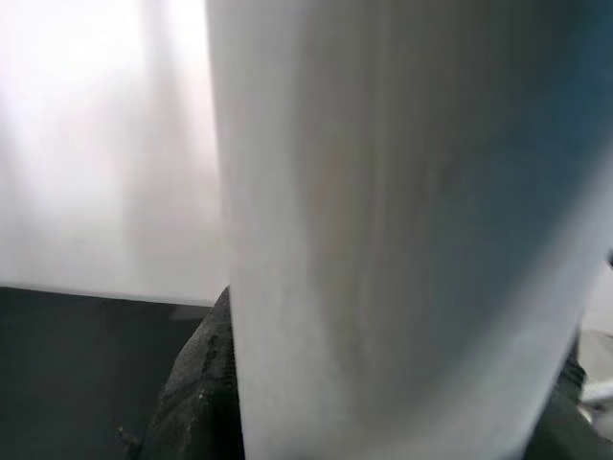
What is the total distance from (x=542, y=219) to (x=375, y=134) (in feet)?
0.135

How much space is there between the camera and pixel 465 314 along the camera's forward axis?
0.074 m

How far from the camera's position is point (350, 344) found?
7.8cm

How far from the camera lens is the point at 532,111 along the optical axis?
0.258ft

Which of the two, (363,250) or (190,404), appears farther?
(363,250)

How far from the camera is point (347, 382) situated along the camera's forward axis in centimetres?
7.2

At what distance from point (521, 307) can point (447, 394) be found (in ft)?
0.075

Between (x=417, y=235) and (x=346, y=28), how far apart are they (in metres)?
0.065

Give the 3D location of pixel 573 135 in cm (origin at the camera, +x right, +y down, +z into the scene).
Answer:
(5.4, -1.9, 8.2)

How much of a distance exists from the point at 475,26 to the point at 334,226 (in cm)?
5.4

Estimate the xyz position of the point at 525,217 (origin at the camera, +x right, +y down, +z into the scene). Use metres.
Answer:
(0.044, -0.002, 0.081)

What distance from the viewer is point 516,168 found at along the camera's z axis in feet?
0.264

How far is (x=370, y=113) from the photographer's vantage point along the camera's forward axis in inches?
3.88

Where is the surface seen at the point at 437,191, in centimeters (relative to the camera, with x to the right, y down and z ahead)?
(2.7, -0.8, 8.4)

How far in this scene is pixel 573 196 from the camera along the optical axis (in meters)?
0.089

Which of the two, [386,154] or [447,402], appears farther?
[386,154]

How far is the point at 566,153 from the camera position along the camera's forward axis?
8.3 cm

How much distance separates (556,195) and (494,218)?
0.016m

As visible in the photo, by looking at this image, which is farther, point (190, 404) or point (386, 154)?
point (386, 154)

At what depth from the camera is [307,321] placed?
89 mm

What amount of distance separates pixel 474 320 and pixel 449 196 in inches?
0.99
